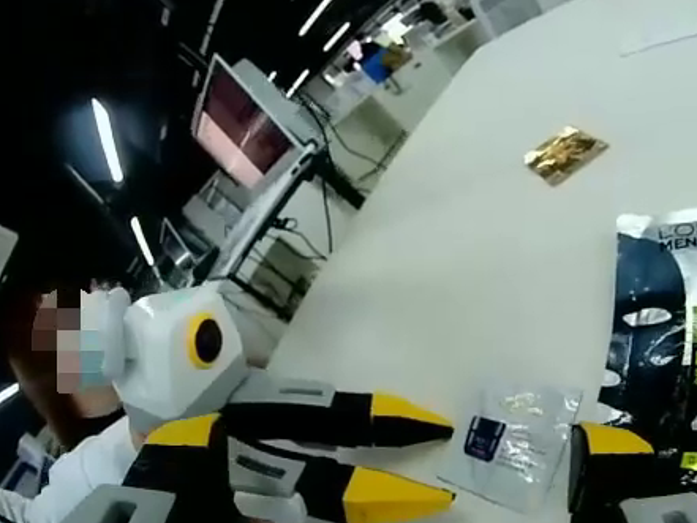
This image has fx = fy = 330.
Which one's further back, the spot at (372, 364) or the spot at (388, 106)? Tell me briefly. I'd go with the spot at (388, 106).
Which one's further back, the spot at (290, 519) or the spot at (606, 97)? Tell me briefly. I'd go with the spot at (606, 97).
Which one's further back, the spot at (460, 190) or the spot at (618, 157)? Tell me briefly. I'd go with the spot at (460, 190).
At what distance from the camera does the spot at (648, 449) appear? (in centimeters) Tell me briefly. Depth: 5.2 cm.
